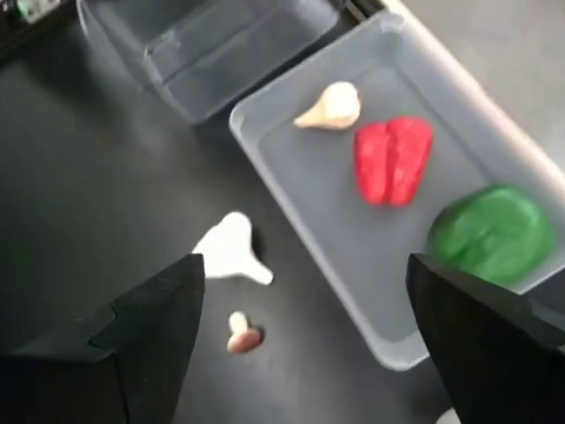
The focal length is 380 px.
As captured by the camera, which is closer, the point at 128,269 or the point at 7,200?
the point at 128,269

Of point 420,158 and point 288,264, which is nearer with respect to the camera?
point 420,158

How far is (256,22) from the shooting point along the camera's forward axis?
1.446ft

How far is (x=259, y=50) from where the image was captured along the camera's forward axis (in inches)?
16.95

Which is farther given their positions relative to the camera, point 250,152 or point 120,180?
point 120,180

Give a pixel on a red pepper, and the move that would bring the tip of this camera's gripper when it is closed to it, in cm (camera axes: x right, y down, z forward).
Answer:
(394, 159), offset (8.3, -6.1, 20.7)

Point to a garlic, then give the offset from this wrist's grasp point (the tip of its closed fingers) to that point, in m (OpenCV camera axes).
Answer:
[331, 108], offset (0.036, -0.116, 0.254)

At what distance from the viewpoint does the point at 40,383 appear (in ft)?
0.139

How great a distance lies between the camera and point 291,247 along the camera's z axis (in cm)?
37.4

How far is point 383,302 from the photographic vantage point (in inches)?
13.66

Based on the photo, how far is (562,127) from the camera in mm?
1196

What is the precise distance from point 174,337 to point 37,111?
1.628ft

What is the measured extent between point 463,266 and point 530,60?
1.311m

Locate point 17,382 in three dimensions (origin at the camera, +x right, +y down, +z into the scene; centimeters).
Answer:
(-2.7, 1.8, 3.9)

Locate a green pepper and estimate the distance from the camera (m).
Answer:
[492, 234], 0.279 m

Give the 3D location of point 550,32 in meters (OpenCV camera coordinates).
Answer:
(0.898, -0.602, 1.278)

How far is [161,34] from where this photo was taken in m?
0.459

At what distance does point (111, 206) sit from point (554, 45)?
1.487 meters

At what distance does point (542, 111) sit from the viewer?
1.219 meters

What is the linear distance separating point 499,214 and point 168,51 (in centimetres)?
39.0
